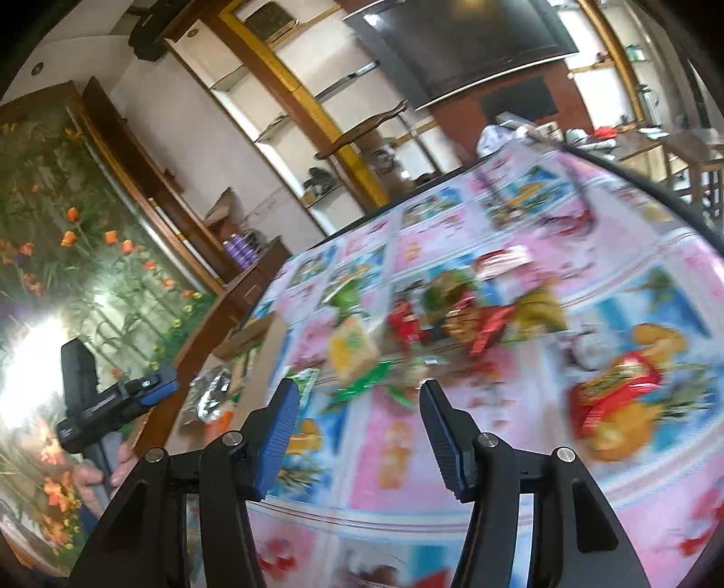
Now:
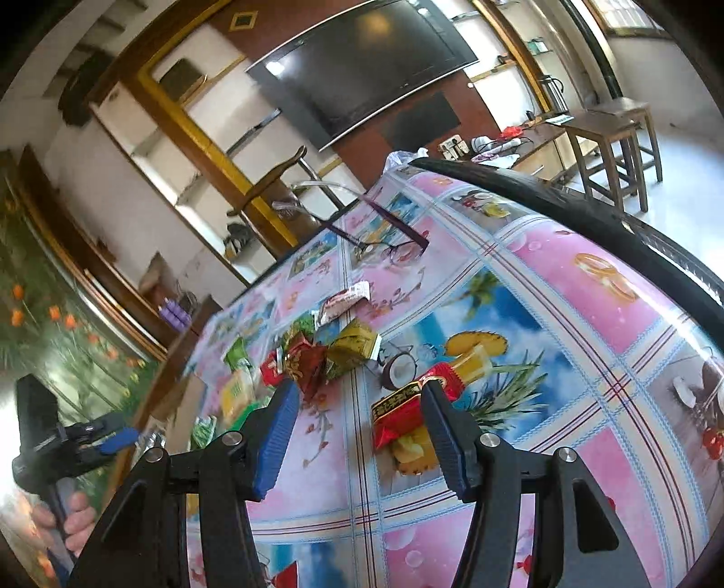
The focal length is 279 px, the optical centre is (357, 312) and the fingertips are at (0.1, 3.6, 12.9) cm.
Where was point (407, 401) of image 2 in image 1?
[624, 384]
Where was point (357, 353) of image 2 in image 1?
[555, 323]
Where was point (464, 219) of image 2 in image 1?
[627, 211]
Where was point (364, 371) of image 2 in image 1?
[544, 344]
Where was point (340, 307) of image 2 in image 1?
[499, 268]
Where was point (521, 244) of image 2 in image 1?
[689, 253]
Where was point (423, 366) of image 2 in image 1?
[612, 349]
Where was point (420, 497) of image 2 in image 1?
[615, 487]
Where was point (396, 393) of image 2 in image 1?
[608, 375]
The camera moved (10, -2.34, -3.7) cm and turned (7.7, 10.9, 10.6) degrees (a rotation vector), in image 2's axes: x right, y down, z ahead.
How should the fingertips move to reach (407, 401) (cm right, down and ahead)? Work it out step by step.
Match in image 1: (624, 384)
Lens distortion: too large to triangulate
Estimated depth ~ 15.2 cm
Right of the camera ~ 2.9 cm
Down from the camera ~ 5.1 cm
From the fingertips = (right, down, depth) - fingertips = (2.9, 5.1, 15.2) - (0.1, 3.6, 12.9) = (2.8, 1.5, 2.3) cm
Would the fingertips close on that exact spot? no
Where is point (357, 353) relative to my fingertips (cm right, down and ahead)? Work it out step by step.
Match in image 1: (555, 323)
Lens distortion: too large to triangulate
Estimated depth ~ 20.5 cm
Right of the camera = (x - centre x) * depth / focal length = (357 - 357) * 20.5 / 279 = 0.0 cm
Down from the camera = (y - centre y) * depth / focal length = (353 - 312) * 20.5 / 279 = 3.0 cm
From the fingertips = (right, down, depth) - fingertips = (0.0, 3.0, 20.5) - (0.1, 3.6, 12.9) = (-0.1, -0.6, 7.6) cm
Would the fingertips close on that exact spot? no
